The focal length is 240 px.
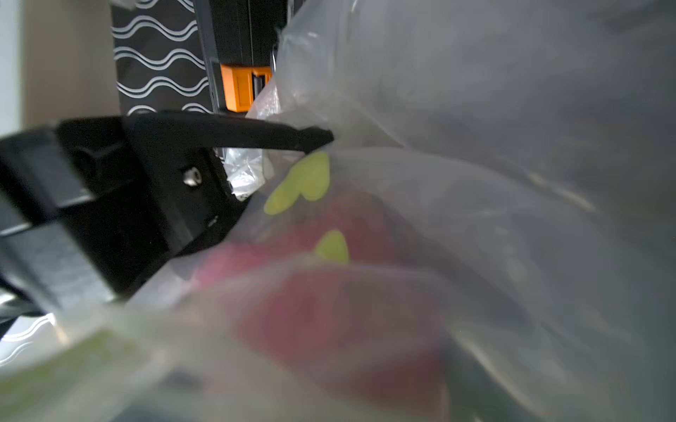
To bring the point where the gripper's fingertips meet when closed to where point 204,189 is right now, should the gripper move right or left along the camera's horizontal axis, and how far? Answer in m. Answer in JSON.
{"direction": "left", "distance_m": 0.055}

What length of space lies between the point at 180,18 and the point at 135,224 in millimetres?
464

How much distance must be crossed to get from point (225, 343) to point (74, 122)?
0.229 ft

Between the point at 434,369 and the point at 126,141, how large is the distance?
0.115 m

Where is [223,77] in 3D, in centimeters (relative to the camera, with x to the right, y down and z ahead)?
(-9.5, -10.9, 21.2)

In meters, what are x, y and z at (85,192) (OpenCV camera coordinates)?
(-0.067, -0.004, 0.065)

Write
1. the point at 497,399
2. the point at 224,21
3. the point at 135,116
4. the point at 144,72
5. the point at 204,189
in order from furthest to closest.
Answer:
the point at 144,72 > the point at 224,21 > the point at 204,189 > the point at 135,116 > the point at 497,399

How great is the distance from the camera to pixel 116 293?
0.261 ft

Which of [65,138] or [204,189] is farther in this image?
[204,189]

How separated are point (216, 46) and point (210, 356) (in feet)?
0.720

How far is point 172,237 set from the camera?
3.78 inches

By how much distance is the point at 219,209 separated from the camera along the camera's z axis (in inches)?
4.35

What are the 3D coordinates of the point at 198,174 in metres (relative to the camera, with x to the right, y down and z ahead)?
(-0.055, -0.013, 0.099)

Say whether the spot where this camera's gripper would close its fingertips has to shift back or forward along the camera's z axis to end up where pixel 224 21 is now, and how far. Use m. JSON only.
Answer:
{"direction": "forward", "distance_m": 0.092}

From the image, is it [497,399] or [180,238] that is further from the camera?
[180,238]

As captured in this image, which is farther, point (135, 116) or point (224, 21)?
point (224, 21)

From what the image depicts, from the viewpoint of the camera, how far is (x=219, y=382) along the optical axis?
0.059 m

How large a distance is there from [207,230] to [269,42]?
0.180m

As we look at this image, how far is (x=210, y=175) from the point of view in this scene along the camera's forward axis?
0.105 metres

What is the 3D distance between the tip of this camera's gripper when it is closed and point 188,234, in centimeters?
7.0

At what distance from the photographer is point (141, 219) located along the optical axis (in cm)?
8.9

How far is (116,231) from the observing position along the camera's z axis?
0.080 m

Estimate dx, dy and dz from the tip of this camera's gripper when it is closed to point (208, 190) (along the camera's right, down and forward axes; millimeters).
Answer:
(-54, -58, 10)

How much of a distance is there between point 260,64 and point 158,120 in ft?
0.524

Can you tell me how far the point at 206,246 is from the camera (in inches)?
3.92

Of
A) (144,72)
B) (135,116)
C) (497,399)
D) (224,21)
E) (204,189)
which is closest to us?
(497,399)

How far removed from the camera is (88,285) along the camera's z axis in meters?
0.073
